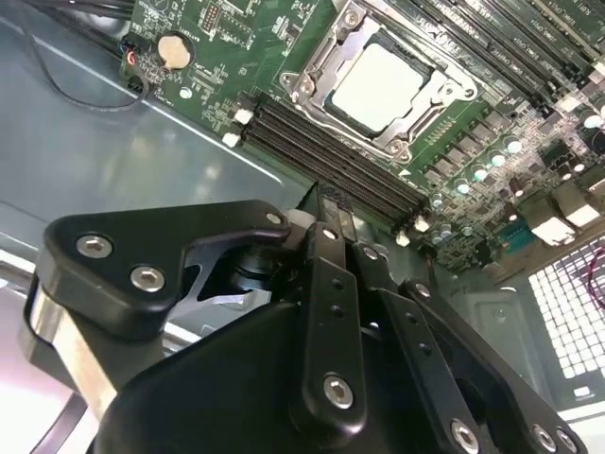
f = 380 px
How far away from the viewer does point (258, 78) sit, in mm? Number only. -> 238
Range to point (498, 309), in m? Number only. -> 0.254
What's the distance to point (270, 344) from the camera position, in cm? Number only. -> 7.7
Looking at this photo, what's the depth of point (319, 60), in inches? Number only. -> 8.6
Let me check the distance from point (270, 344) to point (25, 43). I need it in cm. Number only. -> 25.9
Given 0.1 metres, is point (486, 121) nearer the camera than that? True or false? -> False
